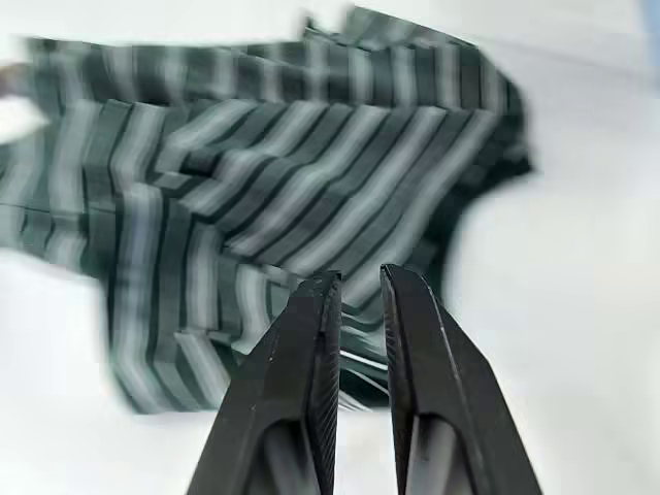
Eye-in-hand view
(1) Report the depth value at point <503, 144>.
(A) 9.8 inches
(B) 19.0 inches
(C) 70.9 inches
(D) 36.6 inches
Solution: (A) 9.8 inches
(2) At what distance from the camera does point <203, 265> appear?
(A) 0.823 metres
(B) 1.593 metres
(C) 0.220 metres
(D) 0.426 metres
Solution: (C) 0.220 metres
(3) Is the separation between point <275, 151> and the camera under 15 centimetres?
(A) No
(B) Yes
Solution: (A) No
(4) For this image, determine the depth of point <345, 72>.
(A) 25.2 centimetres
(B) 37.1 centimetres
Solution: (A) 25.2 centimetres
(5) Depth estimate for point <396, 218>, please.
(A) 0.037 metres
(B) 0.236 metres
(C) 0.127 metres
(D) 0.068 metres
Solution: (B) 0.236 metres
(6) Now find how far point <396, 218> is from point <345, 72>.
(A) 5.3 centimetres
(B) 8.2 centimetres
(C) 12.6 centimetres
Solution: (C) 12.6 centimetres
